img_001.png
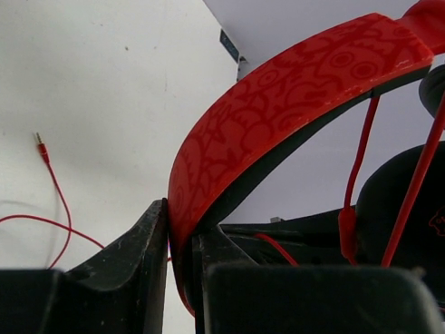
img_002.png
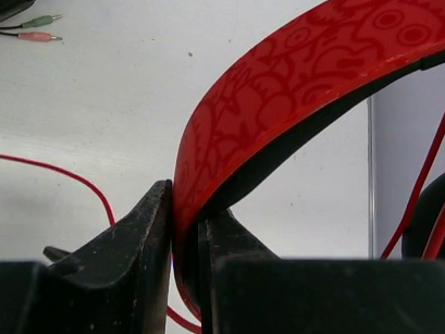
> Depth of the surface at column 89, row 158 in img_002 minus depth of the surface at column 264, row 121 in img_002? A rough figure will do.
38 cm
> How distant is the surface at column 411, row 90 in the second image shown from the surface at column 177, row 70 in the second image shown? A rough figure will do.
48 cm
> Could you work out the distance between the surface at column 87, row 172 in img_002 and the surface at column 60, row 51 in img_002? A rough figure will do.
14 cm
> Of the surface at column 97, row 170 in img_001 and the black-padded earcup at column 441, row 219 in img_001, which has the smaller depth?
The black-padded earcup at column 441, row 219 in img_001
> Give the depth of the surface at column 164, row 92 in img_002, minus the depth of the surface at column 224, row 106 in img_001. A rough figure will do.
42 cm
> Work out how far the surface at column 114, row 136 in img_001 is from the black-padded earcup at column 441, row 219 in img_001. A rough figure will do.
43 cm
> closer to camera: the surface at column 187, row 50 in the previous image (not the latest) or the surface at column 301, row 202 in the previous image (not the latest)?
The surface at column 187, row 50 in the previous image (not the latest)
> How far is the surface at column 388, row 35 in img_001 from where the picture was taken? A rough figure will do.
9 cm
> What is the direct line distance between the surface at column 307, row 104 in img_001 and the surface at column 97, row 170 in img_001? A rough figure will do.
44 cm
